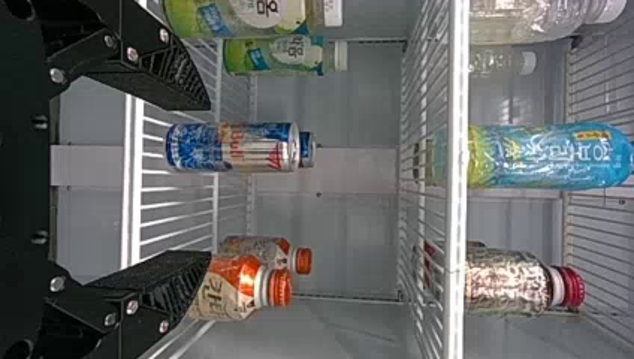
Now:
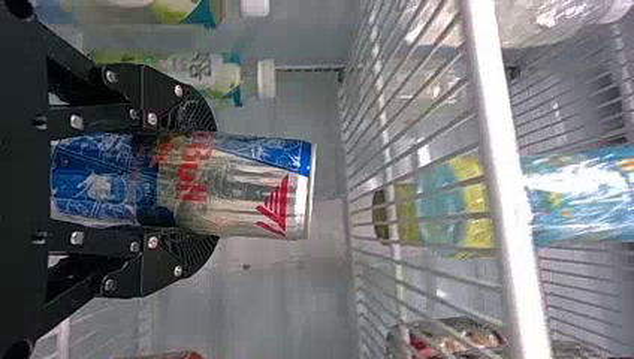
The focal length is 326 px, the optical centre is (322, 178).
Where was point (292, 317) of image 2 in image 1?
[349, 234]
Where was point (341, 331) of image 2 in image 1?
[385, 248]
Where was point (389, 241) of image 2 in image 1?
[418, 179]
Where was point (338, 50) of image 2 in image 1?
[402, 26]
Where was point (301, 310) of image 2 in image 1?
[356, 229]
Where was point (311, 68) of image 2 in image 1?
[380, 40]
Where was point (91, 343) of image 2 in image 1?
[221, 227]
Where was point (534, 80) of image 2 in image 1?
[592, 50]
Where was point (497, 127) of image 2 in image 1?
[456, 110]
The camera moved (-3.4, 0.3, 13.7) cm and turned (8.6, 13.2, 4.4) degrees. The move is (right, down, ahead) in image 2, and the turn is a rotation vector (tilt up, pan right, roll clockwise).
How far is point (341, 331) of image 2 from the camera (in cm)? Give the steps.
In image 1: (385, 248)
Lens distortion: small
With the camera's turn undone = (385, 248) rotated by (-8.6, -13.2, -4.4) degrees = (317, 297)
Shift in y = 297 − 331 = -34 px
Pixels from centre = 297 − 178 = 119 px
Depth = (focal length × move down − pixels from centre × move ahead) / shift = (326 × 0.3 − 119 × 13.7) / (-34) = (97.8 − 1630.3) / (-34) = -1532.5 / (-34) = 45.1 cm
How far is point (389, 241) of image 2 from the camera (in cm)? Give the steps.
In image 1: (418, 179)
Lens distortion: small
With the camera's turn undone = (418, 179) rotated by (-8.6, -13.2, -4.4) degrees = (342, 223)
Shift in x = 342 − 389 = -47 px
Pixels from centre = 342 − 322 = 20 px
Depth = (focal length × move right − pixels from centre × move ahead) / shift = (326 × (-3.4) − 20 × 13.7) / (-47) = (-1108.4 − 274) / (-47) = -1382.4 / (-47) = 29.4 cm
